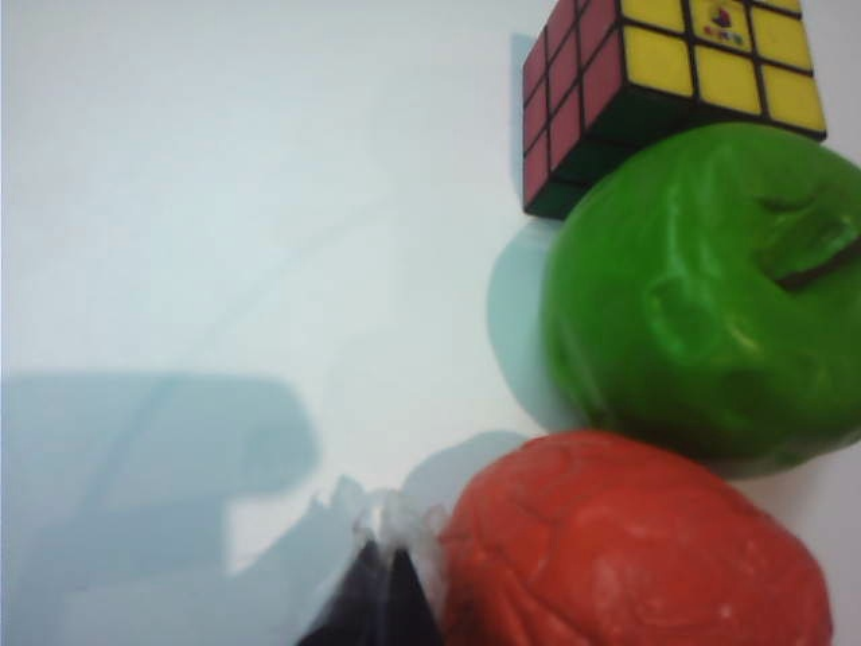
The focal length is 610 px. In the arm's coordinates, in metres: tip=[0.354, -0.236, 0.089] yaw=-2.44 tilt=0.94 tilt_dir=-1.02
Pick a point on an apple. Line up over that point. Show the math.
Apple: pixel (706, 290)
Spot straight below the gripper: (352, 576)
Error right in the picture: about 0.056 m
Error up in the picture: about 0.049 m
Picture right, in the arm's axes = (cos(yaw), sin(yaw)) = (cos(-2.44), sin(-2.44)) = (-0.764, -0.645)
Picture up, in the arm's axes = (-sin(yaw), cos(yaw)) = (0.645, -0.764)
Move = error right * picture right + error up * picture up = 0.056 * (-0.764, -0.645) + 0.049 * (0.645, -0.764) = (-0.011, -0.074) m
Target = tip + move = (0.354, -0.236) + (-0.011, -0.074) = (0.343, -0.310) m
Distance to move = sqrt((-0.011)^2 + (-0.074)^2) = 0.075 m
Already lined up (within 0.02 m)? 0.075 >= 0.02, so no
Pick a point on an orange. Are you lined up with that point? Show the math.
Orange: pixel (634, 544)
Spot straight below the gripper: (352, 576)
Error right in the picture: about 0.035 m
Error up in the picture: about 0.004 m
Picture right, in the arm's axes = (cos(yaw), sin(yaw)) = (cos(-2.44), sin(-2.44)) = (-0.764, -0.645)
Picture up, in the arm's axes = (-sin(yaw), cos(yaw)) = (0.645, -0.764)
Move = error right * picture right + error up * picture up = 0.035 * (-0.764, -0.645) + 0.004 * (0.645, -0.764) = (-0.024, -0.026) m
Target = tip + move = (0.354, -0.236) + (-0.024, -0.026) = (0.330, -0.262) m
Distance to move = sqrt((-0.024)^2 + (-0.026)^2) = 0.035 m
Lined up (within 0.02 m)? 0.035 >= 0.02, so no
